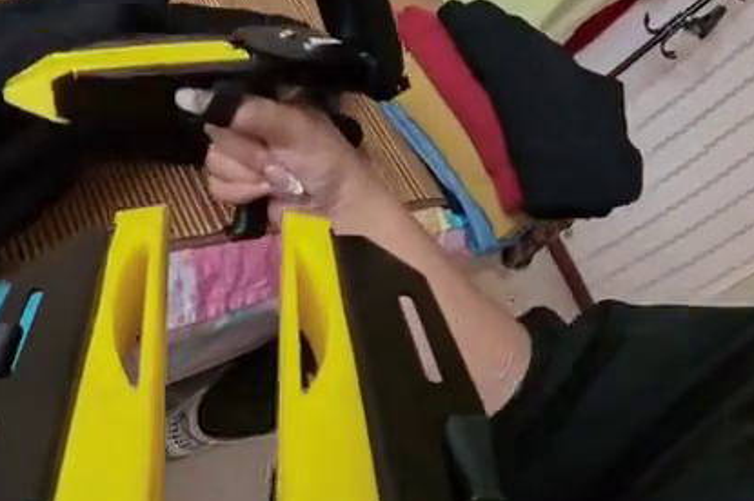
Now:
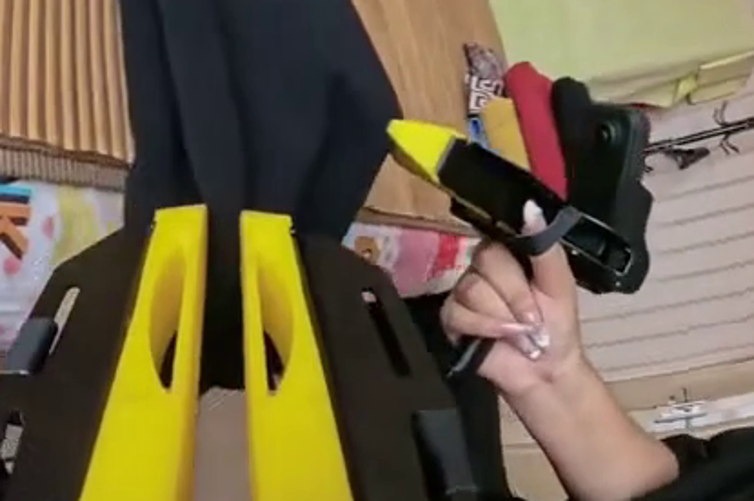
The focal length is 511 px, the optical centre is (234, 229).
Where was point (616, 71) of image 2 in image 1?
out of view
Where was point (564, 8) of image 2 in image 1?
out of view
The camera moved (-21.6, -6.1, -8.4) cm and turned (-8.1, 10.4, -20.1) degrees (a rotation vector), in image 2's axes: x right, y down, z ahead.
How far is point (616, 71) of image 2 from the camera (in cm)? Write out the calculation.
In image 1: out of view, so can't triangulate
Depth by eye ≈ 173.9 cm
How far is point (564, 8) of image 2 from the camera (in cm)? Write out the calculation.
In image 1: out of view, so can't triangulate
Depth by eye ≈ 182.8 cm
